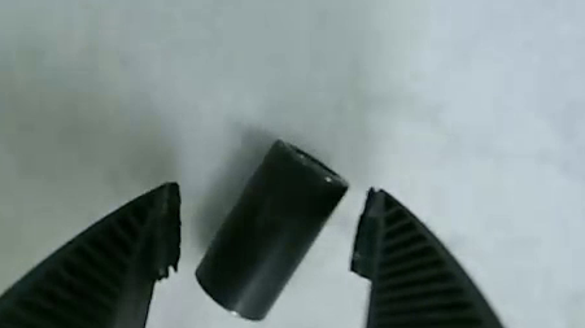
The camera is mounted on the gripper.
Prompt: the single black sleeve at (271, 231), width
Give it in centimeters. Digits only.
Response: 1.8

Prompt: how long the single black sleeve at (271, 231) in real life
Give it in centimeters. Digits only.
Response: 3.6

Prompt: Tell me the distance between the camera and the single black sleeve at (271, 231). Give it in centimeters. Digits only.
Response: 11.9

